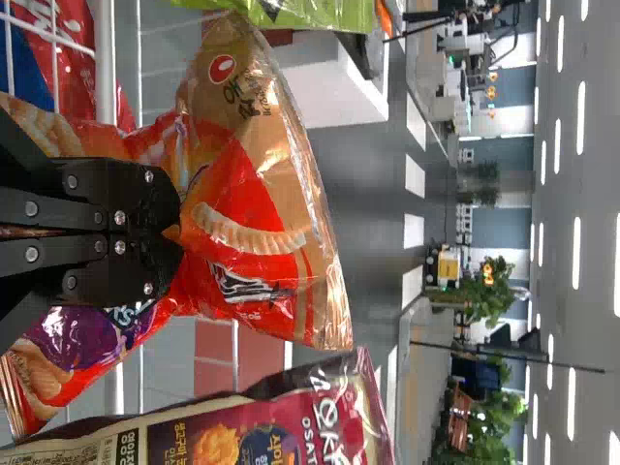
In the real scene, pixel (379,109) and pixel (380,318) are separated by 287 cm, point to point.
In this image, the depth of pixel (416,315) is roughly 523 cm.
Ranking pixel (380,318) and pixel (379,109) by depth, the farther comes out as pixel (380,318).
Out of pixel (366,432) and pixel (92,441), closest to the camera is pixel (92,441).
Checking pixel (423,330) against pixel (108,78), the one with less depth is pixel (108,78).
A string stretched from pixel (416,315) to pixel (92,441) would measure 537 cm.
